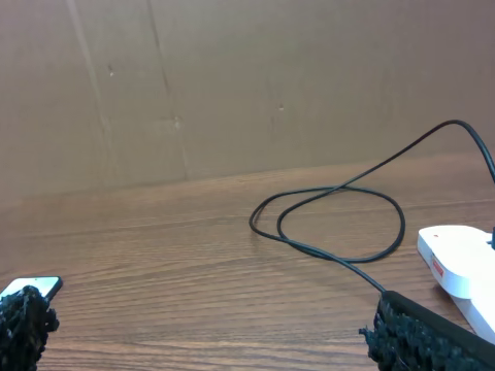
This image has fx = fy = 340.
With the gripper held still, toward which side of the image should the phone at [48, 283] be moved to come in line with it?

right

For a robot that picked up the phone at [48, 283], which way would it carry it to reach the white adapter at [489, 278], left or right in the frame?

right

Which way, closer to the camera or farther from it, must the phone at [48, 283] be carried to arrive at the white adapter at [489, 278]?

closer

